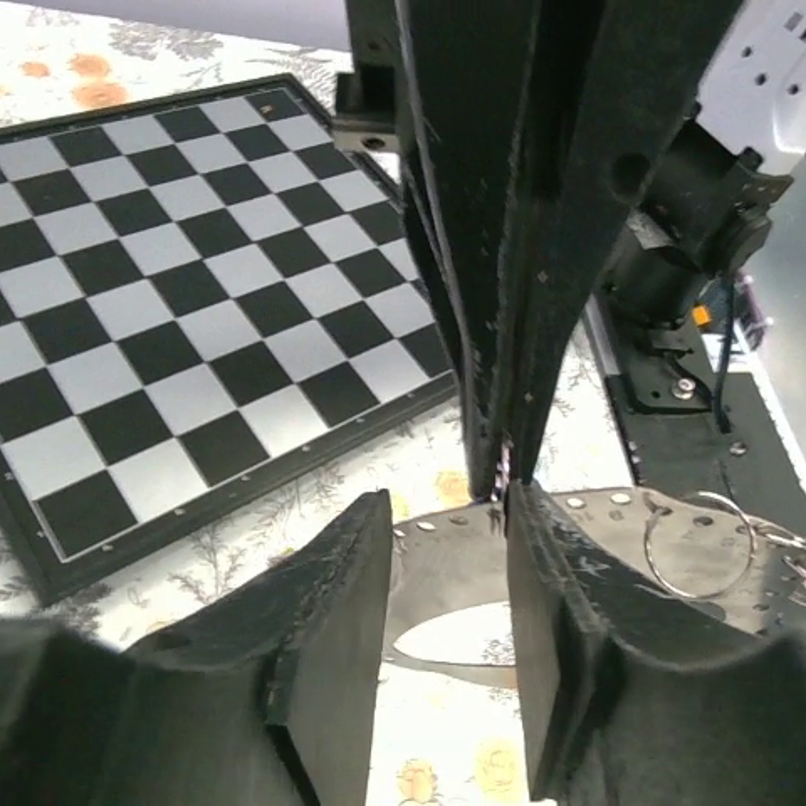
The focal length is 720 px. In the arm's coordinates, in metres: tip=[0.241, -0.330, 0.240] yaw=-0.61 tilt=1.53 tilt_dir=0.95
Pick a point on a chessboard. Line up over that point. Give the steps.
Chessboard: pixel (141, 264)
Spot straight below the gripper: (351, 742)
Gap right in the image ≈ -0.150 m
Gap up in the image ≈ 0.253 m
Image right, in the arm's axes = (cos(yaw), sin(yaw)) = (cos(-0.61), sin(-0.61)) = (0.820, -0.573)
Image up, in the arm's axes = (-sin(yaw), cos(yaw)) = (0.573, 0.820)
Move = gap right * image right + gap up * image up = -0.150 * (0.820, -0.573) + 0.253 * (0.573, 0.820) = (0.022, 0.293) m
Goal = tip + move = (0.241, -0.330) + (0.022, 0.293) = (0.263, -0.037) m
Distance to move = sqrt(0.022^2 + 0.293^2) = 0.294 m
Lined up already (within 0.02 m)? 0.294 >= 0.02, so no
